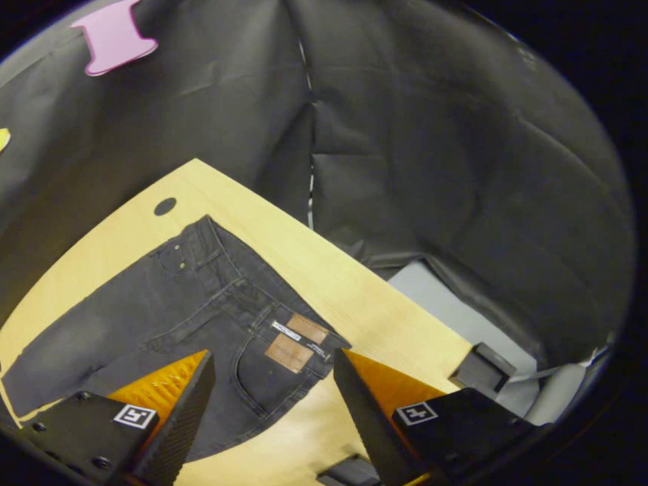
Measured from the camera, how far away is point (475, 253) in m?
0.875

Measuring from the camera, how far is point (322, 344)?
19.9 cm

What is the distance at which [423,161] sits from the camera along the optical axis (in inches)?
28.80

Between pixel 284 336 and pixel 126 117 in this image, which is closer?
pixel 284 336

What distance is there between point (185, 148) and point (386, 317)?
0.568 meters

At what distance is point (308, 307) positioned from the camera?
233mm

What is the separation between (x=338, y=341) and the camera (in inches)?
7.90

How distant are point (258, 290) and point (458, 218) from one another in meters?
0.863

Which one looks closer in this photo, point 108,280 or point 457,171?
point 108,280

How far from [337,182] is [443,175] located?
393 millimetres

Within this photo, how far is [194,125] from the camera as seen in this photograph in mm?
453

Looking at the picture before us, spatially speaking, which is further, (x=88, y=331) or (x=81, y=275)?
(x=81, y=275)

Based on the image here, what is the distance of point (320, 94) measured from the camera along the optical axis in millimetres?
623

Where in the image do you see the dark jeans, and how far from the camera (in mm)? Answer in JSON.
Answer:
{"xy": [181, 309], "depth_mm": 231}

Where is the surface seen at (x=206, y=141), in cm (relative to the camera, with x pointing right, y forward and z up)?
(-27.5, 50.2, 29.1)

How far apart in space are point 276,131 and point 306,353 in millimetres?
657

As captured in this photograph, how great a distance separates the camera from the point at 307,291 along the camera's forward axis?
0.247 meters

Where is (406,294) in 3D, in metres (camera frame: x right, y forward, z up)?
(0.396, 1.068, -0.263)
